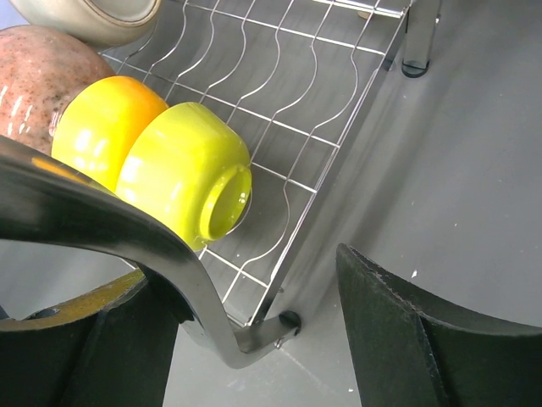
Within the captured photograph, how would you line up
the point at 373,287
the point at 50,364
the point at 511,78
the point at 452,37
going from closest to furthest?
the point at 50,364 < the point at 373,287 < the point at 511,78 < the point at 452,37

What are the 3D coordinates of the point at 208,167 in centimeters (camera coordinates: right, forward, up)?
(-3.7, 19.8, 2.3)

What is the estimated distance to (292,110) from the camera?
0.330 m

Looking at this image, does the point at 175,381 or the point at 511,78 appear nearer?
the point at 511,78

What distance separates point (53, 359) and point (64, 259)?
1.262ft

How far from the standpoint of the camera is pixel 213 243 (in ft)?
1.074

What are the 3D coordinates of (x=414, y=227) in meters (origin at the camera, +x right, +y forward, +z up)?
(0.120, 0.275, -0.018)

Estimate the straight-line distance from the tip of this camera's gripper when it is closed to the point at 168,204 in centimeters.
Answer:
7.4

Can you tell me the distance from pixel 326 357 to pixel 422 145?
0.650ft

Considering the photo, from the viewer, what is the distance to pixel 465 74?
0.287 metres

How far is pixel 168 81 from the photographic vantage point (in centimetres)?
38.6

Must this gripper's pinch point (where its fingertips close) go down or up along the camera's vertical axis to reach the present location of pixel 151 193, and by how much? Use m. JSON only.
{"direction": "up", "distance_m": 0.027}

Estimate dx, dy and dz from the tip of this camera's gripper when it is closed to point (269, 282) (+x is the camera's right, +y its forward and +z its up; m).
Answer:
(0.003, 0.154, -0.050)

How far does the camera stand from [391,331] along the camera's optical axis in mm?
84

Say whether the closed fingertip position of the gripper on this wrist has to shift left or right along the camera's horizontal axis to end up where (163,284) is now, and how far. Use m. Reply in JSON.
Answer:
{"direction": "left", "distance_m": 0.025}

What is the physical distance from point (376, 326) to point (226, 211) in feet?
0.481

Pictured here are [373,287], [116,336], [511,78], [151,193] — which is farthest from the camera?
[511,78]

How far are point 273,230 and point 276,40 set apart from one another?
0.668ft

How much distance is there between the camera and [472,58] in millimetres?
288

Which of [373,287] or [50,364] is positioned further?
[373,287]

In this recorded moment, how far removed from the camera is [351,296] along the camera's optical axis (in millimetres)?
123

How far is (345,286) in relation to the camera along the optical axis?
5.26 inches

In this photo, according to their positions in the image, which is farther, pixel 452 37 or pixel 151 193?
pixel 452 37

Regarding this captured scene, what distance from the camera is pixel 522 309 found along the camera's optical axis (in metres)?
0.241

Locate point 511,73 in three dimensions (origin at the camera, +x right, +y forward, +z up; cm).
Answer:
(20.3, 27.6, 11.2)

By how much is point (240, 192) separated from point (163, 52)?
266 millimetres

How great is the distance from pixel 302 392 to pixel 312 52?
318 mm
